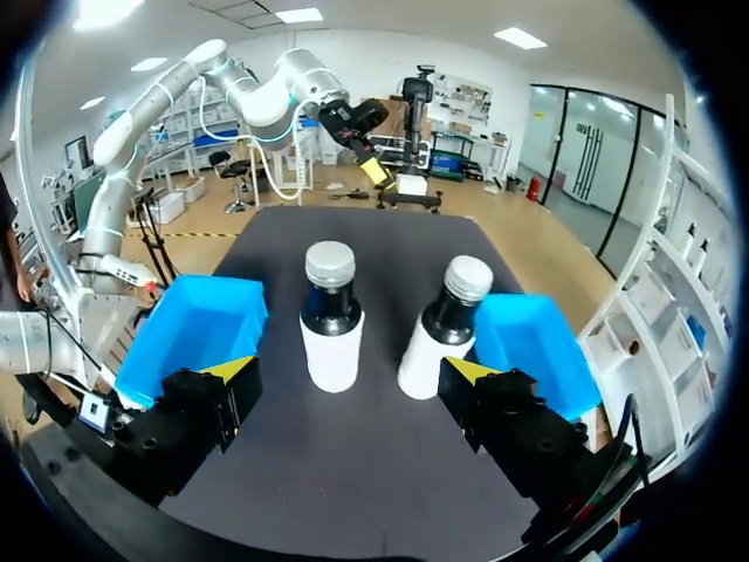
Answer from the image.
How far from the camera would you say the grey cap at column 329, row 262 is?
The camera is 186 mm from the grey cap at column 329, row 262.
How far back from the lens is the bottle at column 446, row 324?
I'd say 216 mm.
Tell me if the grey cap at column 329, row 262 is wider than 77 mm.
nope
